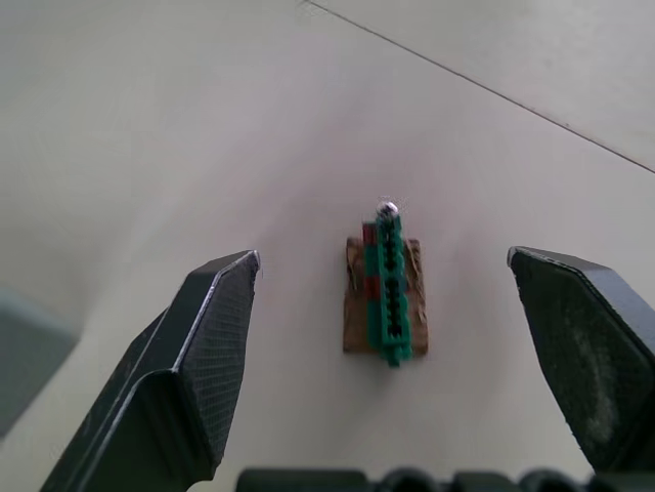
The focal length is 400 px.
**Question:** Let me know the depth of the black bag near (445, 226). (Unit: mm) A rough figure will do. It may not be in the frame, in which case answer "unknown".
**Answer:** unknown

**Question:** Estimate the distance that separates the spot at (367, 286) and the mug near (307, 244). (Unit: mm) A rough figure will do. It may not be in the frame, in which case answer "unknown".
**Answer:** unknown

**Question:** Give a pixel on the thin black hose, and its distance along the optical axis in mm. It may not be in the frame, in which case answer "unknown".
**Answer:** unknown

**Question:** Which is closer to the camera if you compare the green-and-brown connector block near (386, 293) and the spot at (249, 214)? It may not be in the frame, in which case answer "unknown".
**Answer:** The green-and-brown connector block near (386, 293).

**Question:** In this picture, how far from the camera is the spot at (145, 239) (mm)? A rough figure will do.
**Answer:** Roughly 137 mm.

